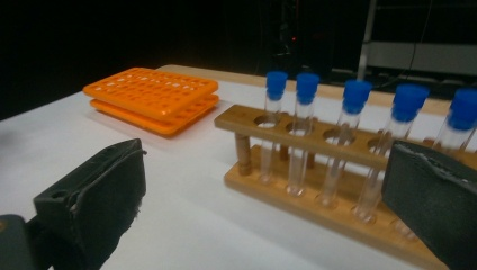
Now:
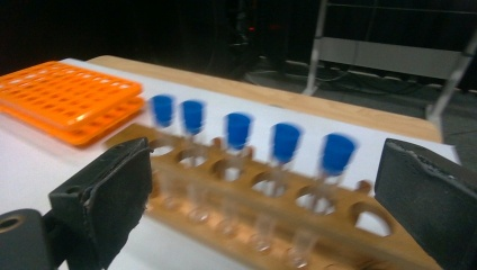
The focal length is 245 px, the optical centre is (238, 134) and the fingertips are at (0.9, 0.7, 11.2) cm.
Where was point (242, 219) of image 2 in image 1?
[340, 195]
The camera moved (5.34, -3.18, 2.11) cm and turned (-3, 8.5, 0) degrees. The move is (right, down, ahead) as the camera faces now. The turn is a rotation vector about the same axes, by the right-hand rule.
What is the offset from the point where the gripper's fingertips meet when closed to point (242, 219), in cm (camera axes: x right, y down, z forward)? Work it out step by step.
Match in image 1: (340, 195)
Lens distortion: small
Without the rotation = (340, 195) rotated by (3, -8.5, 0) degrees = (299, 179)
Disparity in x = 299 - 242 = 57 px
Pixels from centre = 299 - 238 = 61 px
Depth = (focal length * move right - pixels from centre * move ahead) / disparity = (245 * 5.34 - 61 * 2.11) / 57 = (1308.3 - 128.71) / 57 = 1179.59 / 57 = 20.7 cm
Right of the camera = (x - centre x) * depth / focal length = (242 - 238) * 20.7 / 245 = 0.3 cm
Down from the camera = (y - centre y) * depth / focal length = (219 - 134) * 20.7 / 245 = 7.2 cm
From the fingertips = (right, down, depth) - fingertips = (0.3, 7.2, 20.7) - (0.9, 0.7, 11.2) = (-0.6, 6.5, 9.5) cm
Would closing now pinch that exact spot? no
